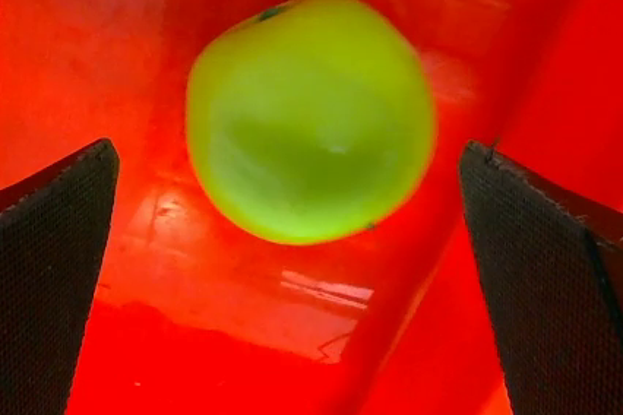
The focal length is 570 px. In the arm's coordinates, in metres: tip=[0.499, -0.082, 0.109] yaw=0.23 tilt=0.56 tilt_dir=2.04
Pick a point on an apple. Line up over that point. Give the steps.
Apple: pixel (310, 119)
Where the gripper would land: (291, 164)
Offset right in the image: about 0.005 m
Offset up in the image: about 0.013 m
Image right, in the arm's axes = (cos(yaw), sin(yaw)) = (cos(0.23), sin(0.23)) = (0.974, 0.228)
Image up, in the arm's axes = (-sin(yaw), cos(yaw)) = (-0.228, 0.974)
Move = offset right * image right + offset up * image up = 0.005 * (0.974, 0.228) + 0.013 * (-0.228, 0.974) = (0.002, 0.014) m
New position = tip + move = (0.499, -0.082) + (0.002, 0.014) = (0.501, -0.068) m
Distance to move = sqrt(0.002^2 + 0.014^2) = 0.014 m
Already lined up (within 0.02 m)? 0.014 < 0.02, so yes
